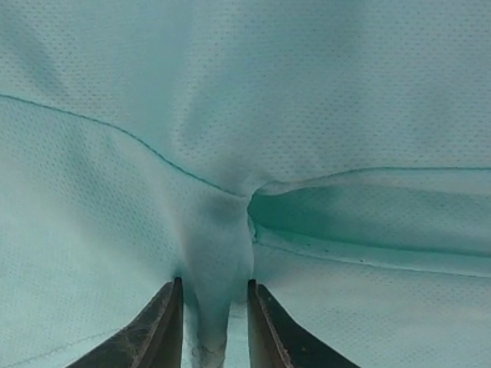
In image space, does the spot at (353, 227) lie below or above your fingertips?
above
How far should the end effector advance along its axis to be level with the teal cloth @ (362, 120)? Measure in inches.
1.0
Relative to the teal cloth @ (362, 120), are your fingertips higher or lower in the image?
lower
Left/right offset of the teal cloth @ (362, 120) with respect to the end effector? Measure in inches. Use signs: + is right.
1.6
